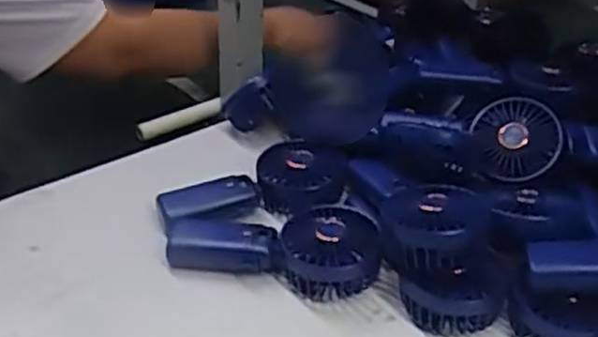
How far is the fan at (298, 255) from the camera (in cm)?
61.4
